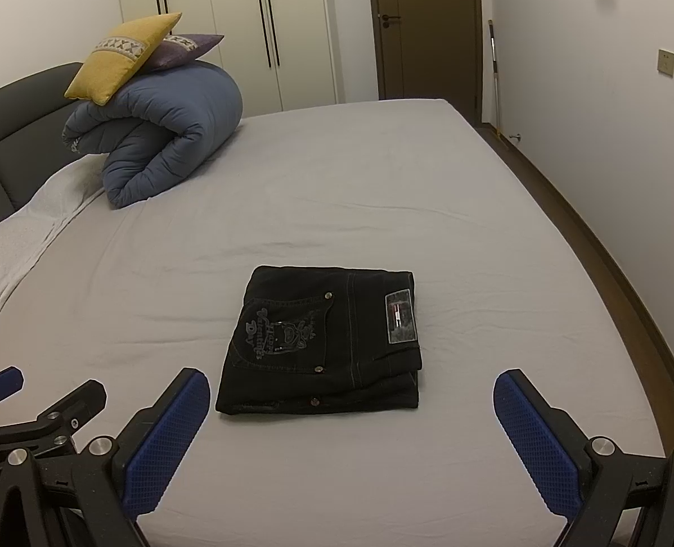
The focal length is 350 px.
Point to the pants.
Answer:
[324,341]

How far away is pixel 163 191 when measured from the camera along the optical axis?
109.7cm

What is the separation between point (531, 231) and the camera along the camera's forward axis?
62.1 cm

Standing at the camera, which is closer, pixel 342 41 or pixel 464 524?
pixel 464 524

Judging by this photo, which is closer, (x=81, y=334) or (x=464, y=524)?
(x=464, y=524)

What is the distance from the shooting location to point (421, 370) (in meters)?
0.43

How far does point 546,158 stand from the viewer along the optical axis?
2.11 meters

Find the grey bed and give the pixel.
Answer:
(361, 181)

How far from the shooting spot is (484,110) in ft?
9.82

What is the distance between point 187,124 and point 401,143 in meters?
0.75

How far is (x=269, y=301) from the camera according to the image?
546 mm

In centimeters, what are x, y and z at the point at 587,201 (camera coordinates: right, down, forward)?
(152.8, -45.5, 167.8)

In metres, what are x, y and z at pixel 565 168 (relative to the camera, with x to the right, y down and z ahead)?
(1.523, -0.722, 1.877)

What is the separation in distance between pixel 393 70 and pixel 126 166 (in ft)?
8.63

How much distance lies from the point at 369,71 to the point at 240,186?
2531 mm

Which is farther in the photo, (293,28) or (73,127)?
(293,28)

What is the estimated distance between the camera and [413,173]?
34.95 inches

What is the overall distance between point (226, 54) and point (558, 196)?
2.87 m

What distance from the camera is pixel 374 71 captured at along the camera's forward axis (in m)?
2.84
